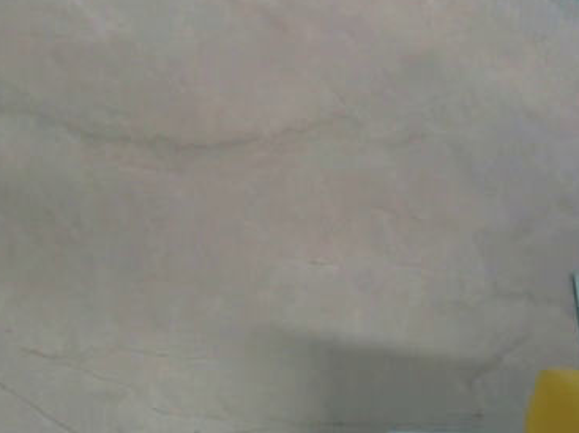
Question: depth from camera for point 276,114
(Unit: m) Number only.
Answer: 0.361

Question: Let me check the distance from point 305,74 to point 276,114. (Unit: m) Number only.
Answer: 0.041

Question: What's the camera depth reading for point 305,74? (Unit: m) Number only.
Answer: 0.385

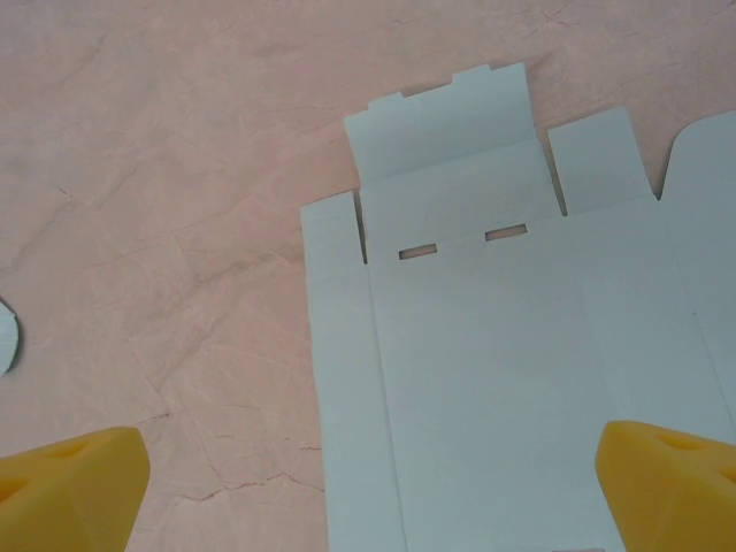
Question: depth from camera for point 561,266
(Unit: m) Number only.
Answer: 0.215

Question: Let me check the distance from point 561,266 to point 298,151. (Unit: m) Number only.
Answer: 0.167

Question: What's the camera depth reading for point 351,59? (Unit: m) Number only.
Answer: 0.286

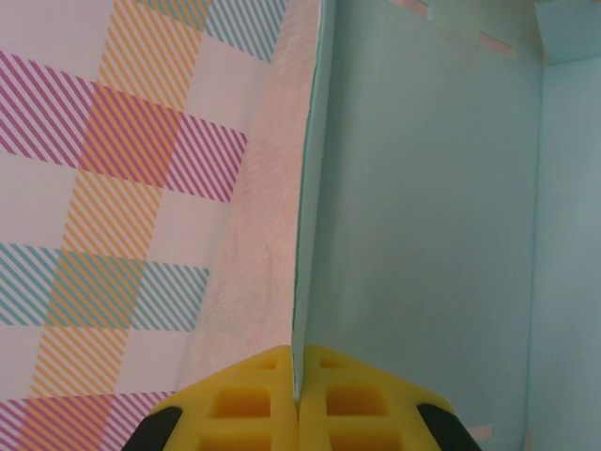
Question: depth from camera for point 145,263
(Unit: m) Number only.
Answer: 0.430

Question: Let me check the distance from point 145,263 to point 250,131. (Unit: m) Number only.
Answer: 0.199

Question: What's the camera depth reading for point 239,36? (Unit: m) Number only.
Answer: 0.416

